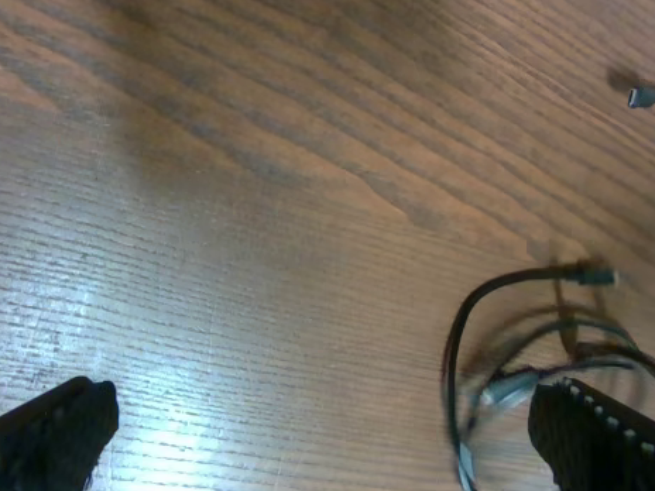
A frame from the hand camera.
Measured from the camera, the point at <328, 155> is 22 centimeters away.
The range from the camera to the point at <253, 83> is 20 centimeters.
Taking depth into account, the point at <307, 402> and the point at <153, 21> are 19 centimeters apart.
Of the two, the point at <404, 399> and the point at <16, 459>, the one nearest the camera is the point at <16, 459>.
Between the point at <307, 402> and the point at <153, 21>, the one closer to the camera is the point at <153, 21>.
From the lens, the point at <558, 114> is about 25 centimeters away.
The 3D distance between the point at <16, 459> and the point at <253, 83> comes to 16 centimeters.
